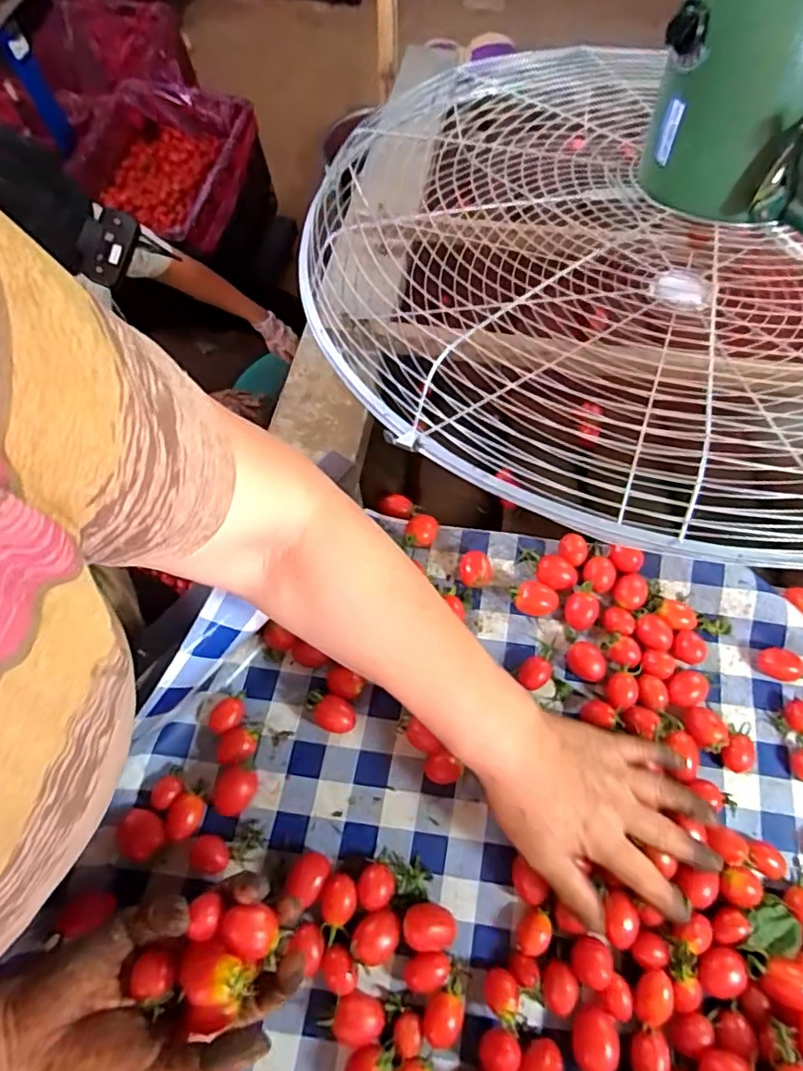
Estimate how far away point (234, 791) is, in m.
0.391
